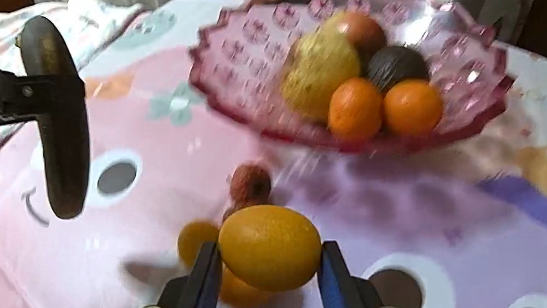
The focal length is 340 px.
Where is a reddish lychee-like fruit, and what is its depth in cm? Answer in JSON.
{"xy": [251, 183], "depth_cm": 23.2}
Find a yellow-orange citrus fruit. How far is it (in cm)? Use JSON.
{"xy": [270, 246], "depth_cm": 10.8}
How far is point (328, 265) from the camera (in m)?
0.102
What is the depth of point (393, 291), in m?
0.193
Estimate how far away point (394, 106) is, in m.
0.225
